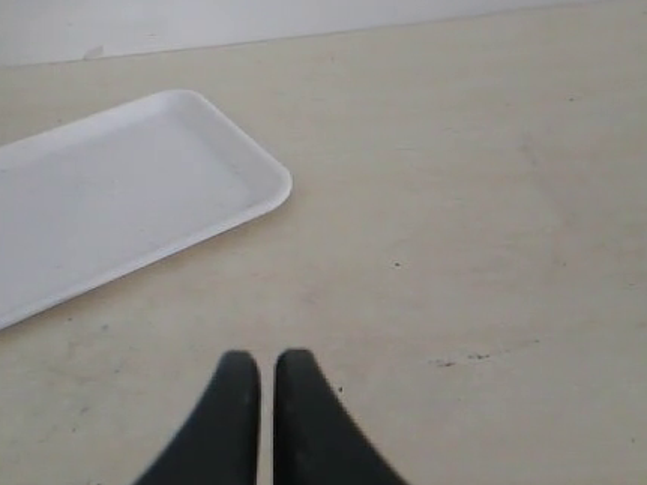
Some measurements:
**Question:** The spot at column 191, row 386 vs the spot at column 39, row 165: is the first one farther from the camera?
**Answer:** No.

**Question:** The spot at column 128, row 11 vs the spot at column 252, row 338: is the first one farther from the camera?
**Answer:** Yes.

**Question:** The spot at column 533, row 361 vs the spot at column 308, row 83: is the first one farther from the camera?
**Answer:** No.

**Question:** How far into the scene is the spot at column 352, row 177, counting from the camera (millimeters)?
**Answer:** 464

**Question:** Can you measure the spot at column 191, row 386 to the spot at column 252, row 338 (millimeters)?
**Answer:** 39

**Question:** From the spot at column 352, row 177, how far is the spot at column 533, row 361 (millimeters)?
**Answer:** 173

